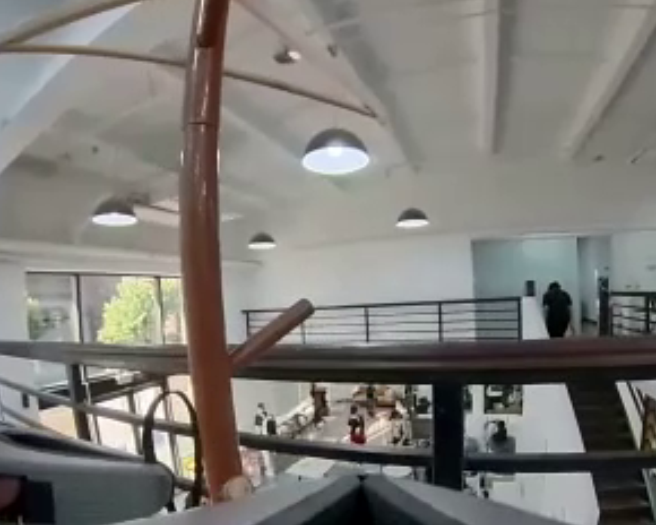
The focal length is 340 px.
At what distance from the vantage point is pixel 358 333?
6.804 m

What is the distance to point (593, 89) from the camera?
3.516m

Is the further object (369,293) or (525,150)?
(369,293)

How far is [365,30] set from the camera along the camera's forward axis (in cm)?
312.0

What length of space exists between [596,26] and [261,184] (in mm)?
5328

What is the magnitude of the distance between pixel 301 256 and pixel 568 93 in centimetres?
558.7

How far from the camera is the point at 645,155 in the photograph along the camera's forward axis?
4.351 m

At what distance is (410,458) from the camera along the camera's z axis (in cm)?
63.1

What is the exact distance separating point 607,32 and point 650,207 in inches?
148.79

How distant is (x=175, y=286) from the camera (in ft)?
23.037

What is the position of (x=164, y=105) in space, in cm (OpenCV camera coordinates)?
(-183.9, -178.2, 360.3)

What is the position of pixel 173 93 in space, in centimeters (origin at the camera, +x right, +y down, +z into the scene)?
(-166.4, -182.2, 344.1)

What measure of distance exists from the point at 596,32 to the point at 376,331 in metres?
5.833

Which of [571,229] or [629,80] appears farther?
[571,229]

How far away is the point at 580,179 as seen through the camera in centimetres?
519.1

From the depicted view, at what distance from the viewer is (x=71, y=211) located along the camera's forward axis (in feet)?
15.149

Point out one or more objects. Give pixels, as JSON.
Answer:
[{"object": "thin dark hook", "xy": [164, 424]}]
